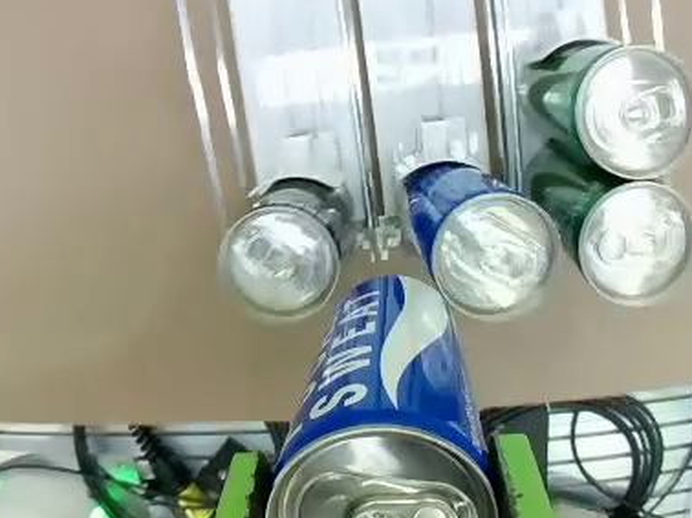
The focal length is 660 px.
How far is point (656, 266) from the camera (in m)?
0.250
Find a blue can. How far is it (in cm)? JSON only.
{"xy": [486, 242], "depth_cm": 25.7}
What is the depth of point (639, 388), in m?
0.421
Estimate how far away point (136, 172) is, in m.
0.403
